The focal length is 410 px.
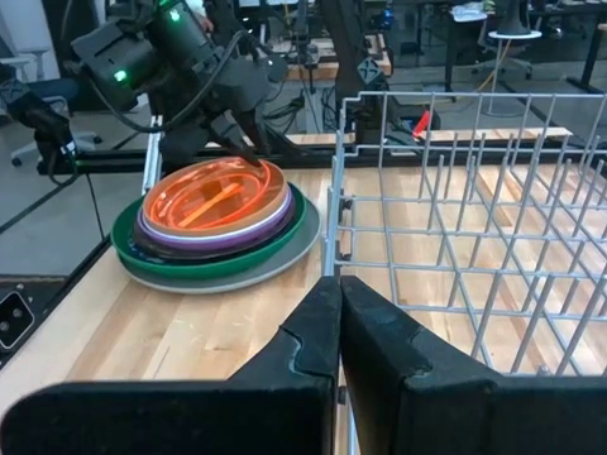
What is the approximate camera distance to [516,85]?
14.169 feet

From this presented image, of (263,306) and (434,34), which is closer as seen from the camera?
(263,306)

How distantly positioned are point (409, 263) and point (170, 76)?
13.36 inches

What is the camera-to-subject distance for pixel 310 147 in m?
0.79

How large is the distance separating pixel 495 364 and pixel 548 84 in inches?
192.97

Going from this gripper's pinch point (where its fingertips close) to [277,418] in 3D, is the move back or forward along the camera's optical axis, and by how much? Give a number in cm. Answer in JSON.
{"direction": "back", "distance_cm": 7.4}

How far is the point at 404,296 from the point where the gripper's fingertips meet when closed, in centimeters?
34.2

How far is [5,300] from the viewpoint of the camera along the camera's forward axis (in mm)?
398

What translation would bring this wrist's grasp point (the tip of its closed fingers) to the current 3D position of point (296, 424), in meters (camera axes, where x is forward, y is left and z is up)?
(-0.074, 0.013, 0.001)

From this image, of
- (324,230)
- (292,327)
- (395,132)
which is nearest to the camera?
(292,327)

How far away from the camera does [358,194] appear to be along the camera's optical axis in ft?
2.11

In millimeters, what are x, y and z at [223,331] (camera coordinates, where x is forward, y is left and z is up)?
(410, 79, -103)

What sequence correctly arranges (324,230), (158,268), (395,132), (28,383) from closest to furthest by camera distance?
(28,383), (158,268), (324,230), (395,132)

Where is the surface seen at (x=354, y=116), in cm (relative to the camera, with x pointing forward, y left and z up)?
(70.0, -8.8, 18.9)

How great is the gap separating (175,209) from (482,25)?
12.867 ft

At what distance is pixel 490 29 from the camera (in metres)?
3.49

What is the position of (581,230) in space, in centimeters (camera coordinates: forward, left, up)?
(50.2, -34.6, -0.4)

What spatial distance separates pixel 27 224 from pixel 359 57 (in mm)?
2534

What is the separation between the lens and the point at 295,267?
19.40 inches

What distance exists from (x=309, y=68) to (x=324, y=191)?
4.619 ft

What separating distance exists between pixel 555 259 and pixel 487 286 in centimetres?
9.6

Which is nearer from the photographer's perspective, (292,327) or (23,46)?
(292,327)

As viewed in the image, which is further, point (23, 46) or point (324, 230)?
point (23, 46)

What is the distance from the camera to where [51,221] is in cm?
247.3

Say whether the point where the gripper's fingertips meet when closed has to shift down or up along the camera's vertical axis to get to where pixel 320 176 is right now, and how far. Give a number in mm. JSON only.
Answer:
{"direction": "up", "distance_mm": 107}

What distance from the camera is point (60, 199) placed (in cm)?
274.7

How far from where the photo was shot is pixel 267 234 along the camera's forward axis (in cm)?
47.8
